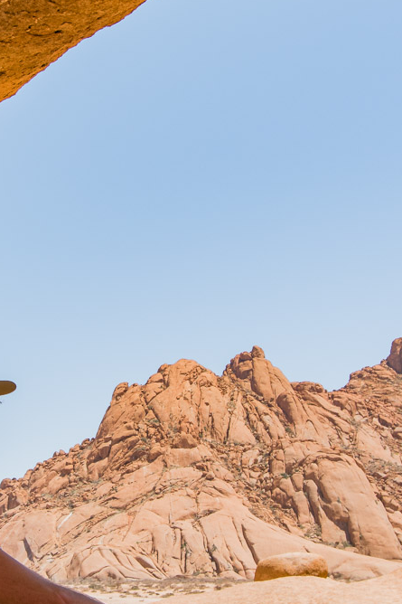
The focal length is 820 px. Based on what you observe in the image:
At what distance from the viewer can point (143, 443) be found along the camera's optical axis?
35.1 m

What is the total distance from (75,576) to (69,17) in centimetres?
2277

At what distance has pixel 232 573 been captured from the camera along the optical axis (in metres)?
24.3

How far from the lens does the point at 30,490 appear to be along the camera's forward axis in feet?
118

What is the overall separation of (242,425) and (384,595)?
25646 millimetres

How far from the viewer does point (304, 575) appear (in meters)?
14.4

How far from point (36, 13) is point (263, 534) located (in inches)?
979

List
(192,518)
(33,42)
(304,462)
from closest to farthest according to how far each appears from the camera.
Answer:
(33,42)
(192,518)
(304,462)

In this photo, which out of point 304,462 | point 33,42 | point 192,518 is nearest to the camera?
point 33,42

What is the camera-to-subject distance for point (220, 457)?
34184 millimetres

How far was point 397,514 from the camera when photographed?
31.2 metres

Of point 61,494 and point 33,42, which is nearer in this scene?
point 33,42

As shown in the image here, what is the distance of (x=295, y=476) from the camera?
32.6m

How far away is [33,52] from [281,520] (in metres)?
28.3

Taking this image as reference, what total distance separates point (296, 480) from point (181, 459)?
4592mm

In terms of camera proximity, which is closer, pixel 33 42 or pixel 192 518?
pixel 33 42

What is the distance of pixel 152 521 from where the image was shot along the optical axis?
27461 millimetres

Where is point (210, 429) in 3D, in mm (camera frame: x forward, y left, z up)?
(36435, -381, -5687)

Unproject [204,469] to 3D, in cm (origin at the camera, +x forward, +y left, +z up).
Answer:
(3221, -9, -660)

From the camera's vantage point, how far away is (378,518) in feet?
99.9

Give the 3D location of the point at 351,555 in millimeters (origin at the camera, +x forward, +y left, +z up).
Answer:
(22279, -3978, -6791)

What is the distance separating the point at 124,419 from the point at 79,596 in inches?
1426
